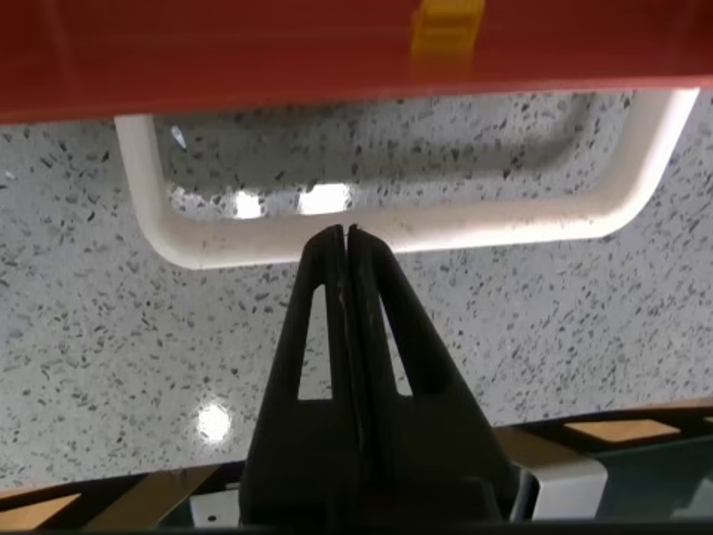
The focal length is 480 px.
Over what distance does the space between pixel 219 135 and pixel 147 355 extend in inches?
3.62

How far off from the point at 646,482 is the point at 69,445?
1.245 feet

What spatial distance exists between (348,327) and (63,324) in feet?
0.408

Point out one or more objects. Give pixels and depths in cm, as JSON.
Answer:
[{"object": "white loop handle", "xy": [416, 223], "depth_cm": 14.3}]

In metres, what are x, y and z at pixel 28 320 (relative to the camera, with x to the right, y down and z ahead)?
(-0.117, 0.019, 0.160)

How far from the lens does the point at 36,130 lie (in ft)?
0.425

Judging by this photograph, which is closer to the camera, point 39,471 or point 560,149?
point 560,149

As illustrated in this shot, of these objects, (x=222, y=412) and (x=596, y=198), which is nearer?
(x=596, y=198)

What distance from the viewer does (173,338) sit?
179 mm

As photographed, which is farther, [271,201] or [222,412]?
[222,412]

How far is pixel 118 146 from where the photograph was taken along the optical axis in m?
0.138

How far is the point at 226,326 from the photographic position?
0.182m

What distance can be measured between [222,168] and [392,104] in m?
0.058

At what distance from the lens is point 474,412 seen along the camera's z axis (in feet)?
0.263

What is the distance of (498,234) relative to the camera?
147 millimetres

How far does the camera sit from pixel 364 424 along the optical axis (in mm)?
80

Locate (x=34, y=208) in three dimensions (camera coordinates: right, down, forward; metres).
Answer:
(-0.101, -0.019, 0.141)

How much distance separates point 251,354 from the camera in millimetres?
192
